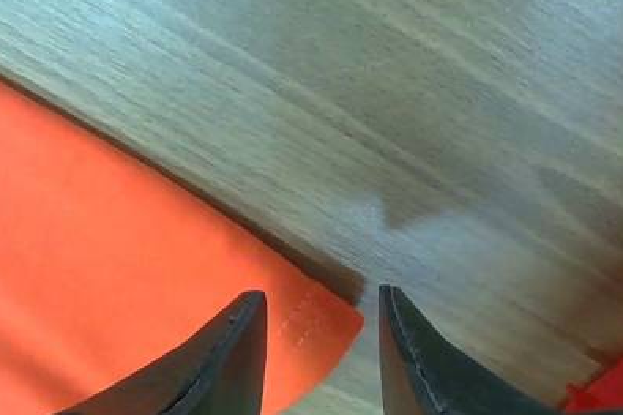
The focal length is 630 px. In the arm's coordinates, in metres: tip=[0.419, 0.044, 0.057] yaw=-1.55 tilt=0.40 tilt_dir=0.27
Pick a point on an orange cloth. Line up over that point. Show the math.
Orange cloth: pixel (21, 264)
Where the gripper would land: (333, 246)
Offset right in the image: about -0.093 m
Offset up in the image: about -0.009 m
Image right, in the arm's axes = (cos(yaw), sin(yaw)) = (cos(-1.55), sin(-1.55)) = (0.021, -1.000)
Image up, in the arm's axes = (-sin(yaw), cos(yaw)) = (1.000, 0.021)
Move = offset right * image right + offset up * image up = -0.093 * (0.021, -1.000) + (-0.009) * (1.000, 0.021) = (-0.011, 0.093) m
Goal = tip + move = (0.419, 0.044) + (-0.011, 0.093) = (0.408, 0.137) m
Length of the move = sqrt((-0.011)^2 + 0.093^2) = 0.094 m
Lined up before moving (within 0.02 m)? 0.094 >= 0.02, so no
